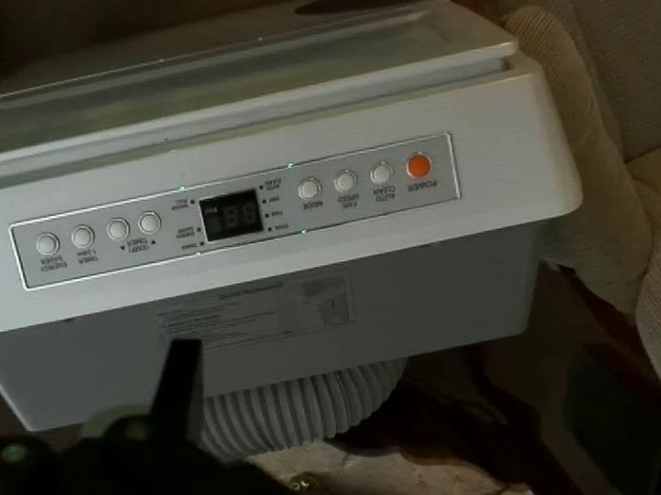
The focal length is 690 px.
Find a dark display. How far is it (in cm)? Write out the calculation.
Position in the image: (232, 209)
Edges: (203, 220), (259, 210)
Size in pixels = sqrt((259 - 203)^2 + (220 - 210)^2) = 57 px
True size ≈ 4.0 cm
Distance = focal length * true size / size in pixels = 690 * 4.0 / 57 = 48.4 cm
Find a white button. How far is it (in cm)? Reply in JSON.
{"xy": [148, 222], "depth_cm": 48.6}
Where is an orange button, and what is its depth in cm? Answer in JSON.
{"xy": [417, 165], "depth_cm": 47.9}
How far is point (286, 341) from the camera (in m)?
0.560
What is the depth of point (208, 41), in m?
0.695
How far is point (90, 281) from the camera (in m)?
0.494
